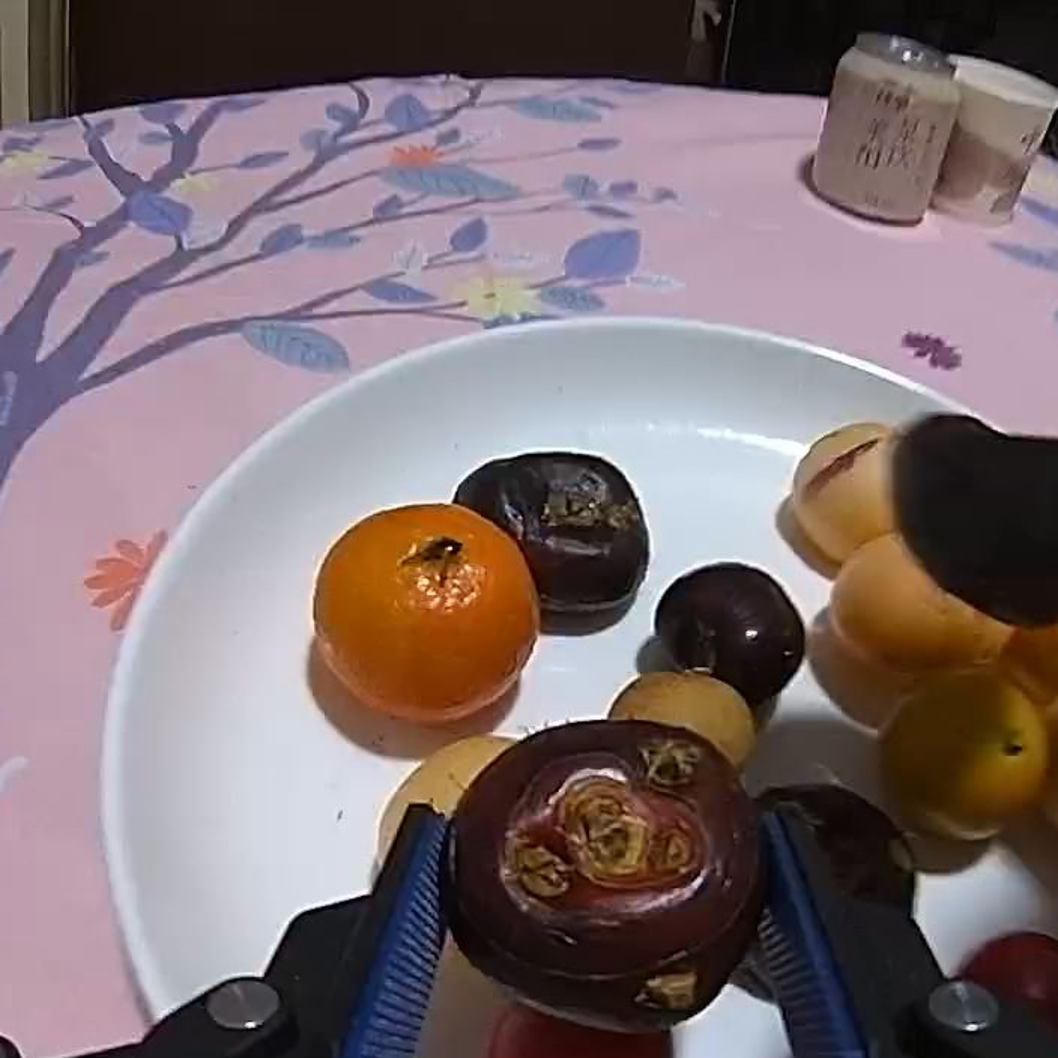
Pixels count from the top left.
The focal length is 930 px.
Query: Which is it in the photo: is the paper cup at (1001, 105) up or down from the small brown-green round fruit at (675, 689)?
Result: up
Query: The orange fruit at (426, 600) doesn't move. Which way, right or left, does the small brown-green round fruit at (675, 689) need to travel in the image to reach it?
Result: left
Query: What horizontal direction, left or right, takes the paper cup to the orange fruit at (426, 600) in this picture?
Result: left
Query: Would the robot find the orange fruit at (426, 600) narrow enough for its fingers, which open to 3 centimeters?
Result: nope
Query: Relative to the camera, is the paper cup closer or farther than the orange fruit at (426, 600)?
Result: farther
